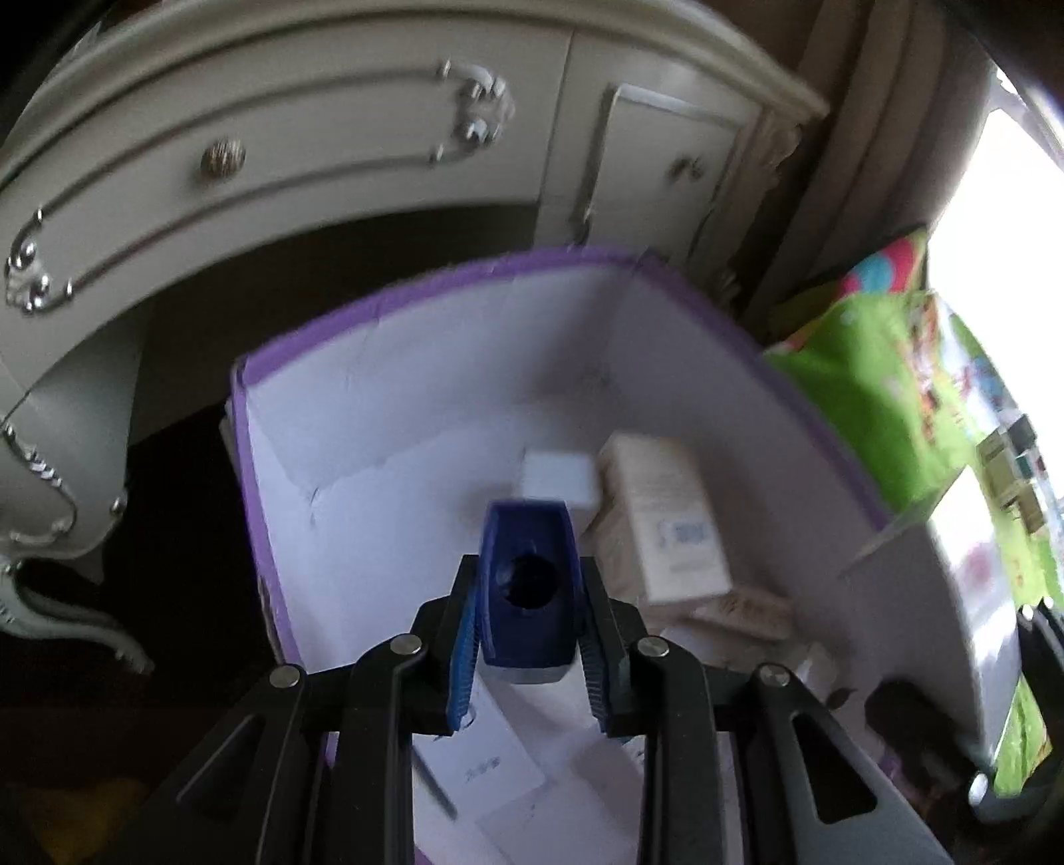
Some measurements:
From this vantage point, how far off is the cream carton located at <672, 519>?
Approx. 20.2cm
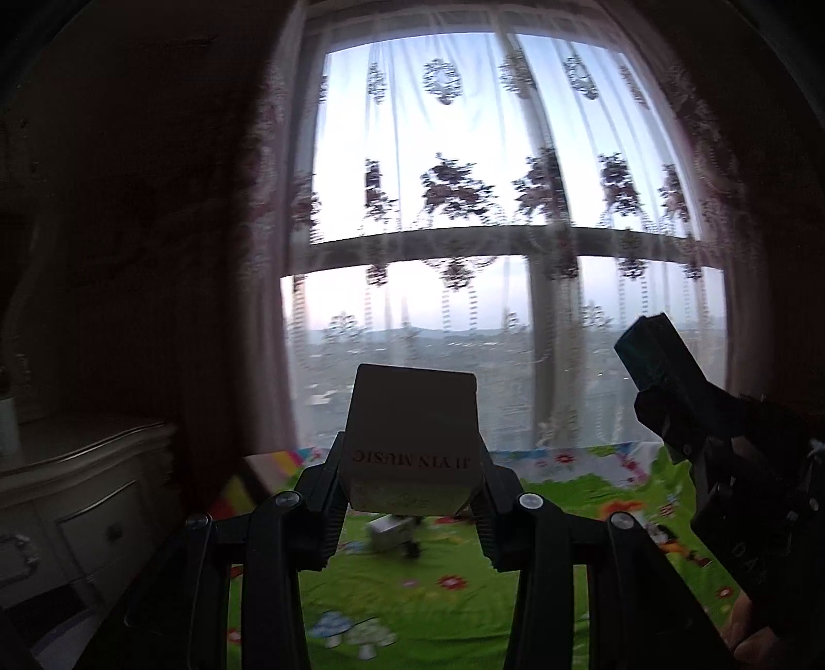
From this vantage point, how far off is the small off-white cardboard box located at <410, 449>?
Approx. 8.8cm
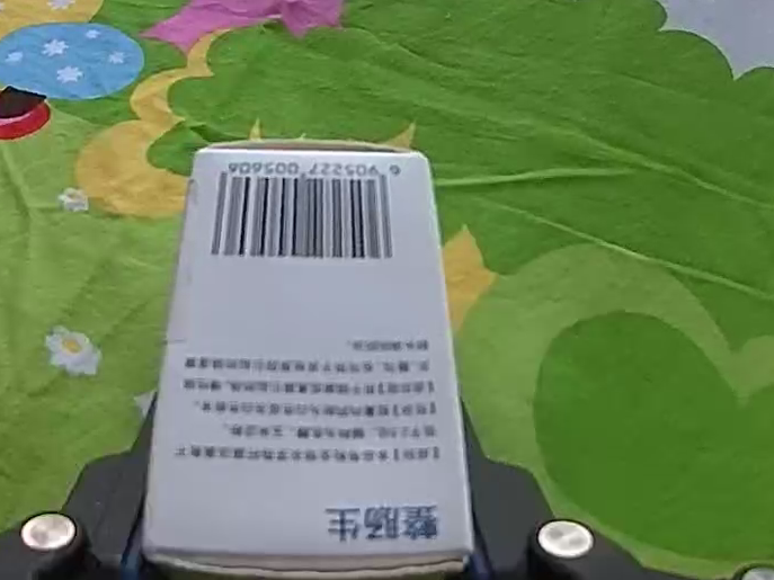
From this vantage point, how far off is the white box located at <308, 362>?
Approx. 9.1cm
